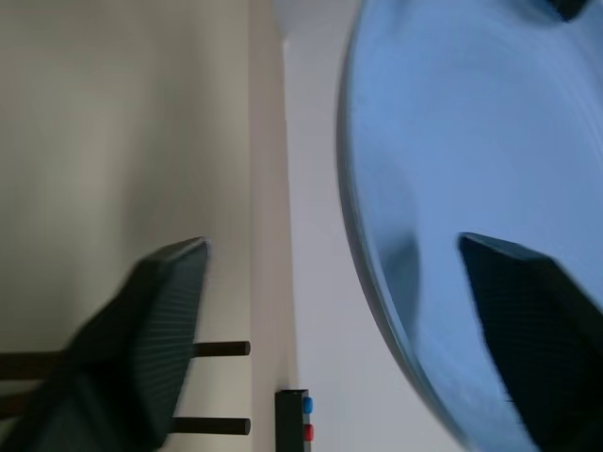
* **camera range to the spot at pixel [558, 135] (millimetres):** 183
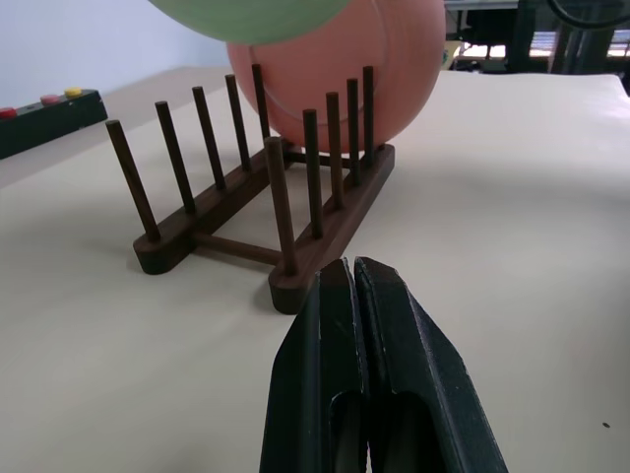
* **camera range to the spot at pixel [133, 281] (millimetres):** 250
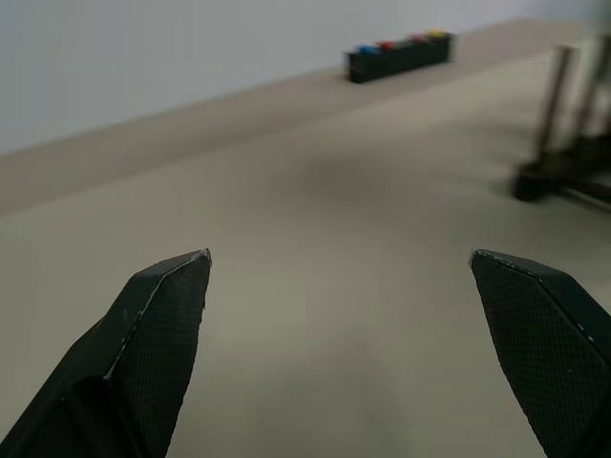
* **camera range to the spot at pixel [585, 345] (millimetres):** 61
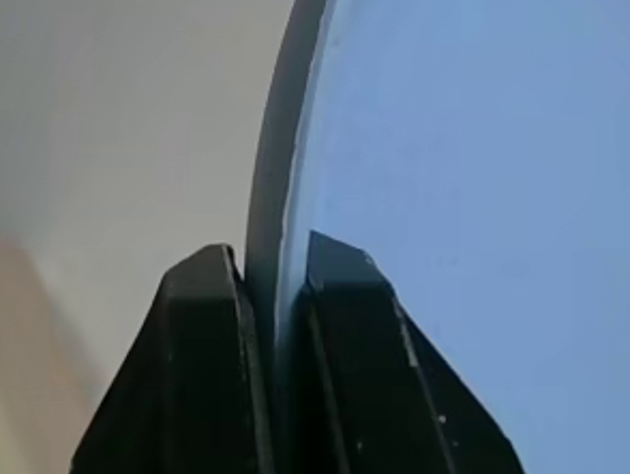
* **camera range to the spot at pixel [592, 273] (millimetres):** 154
